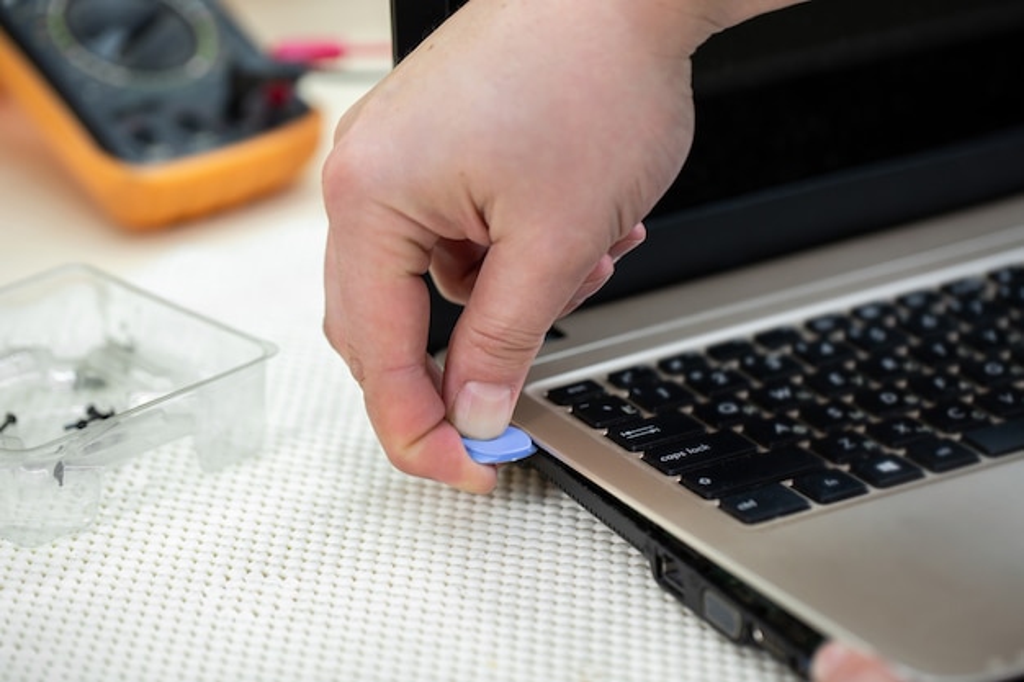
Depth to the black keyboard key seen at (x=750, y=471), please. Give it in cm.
51.3
